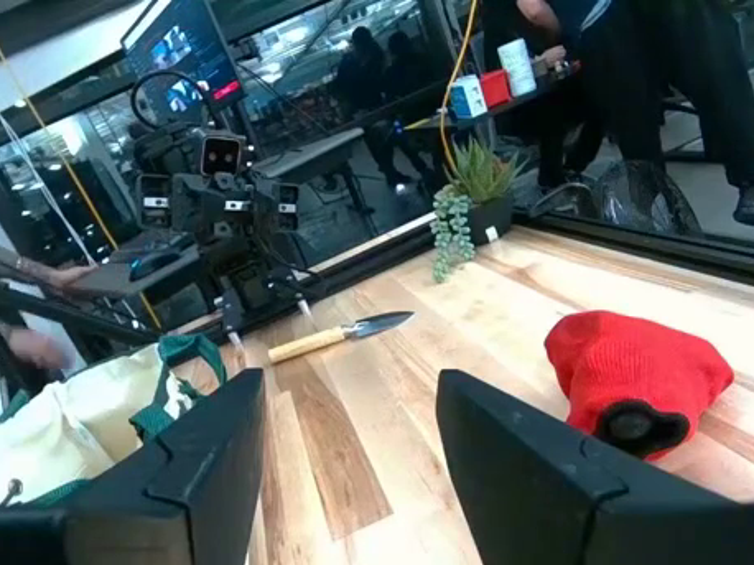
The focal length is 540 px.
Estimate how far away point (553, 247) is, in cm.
60.5
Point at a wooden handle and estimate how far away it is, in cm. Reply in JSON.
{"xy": [330, 336], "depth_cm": 61.4}
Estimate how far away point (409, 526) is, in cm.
32.8
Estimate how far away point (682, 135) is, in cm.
299.0
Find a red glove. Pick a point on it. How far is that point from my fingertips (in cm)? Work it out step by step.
Where the fingertips would meet: at (362, 388), depth ≈ 10.9 cm
Red glove: at (641, 373), depth ≈ 28.1 cm
Ahead = object depth − fingertip depth = 28.1 − 10.9 = 17.2 cm
Right of the fingertips ≈ 16.5 cm
Down from the fingertips ≈ 2.1 cm
Distance = √(ahead² + right² + down²) = √(17.2² + 16.5² + 2.1²) = 23.9 cm
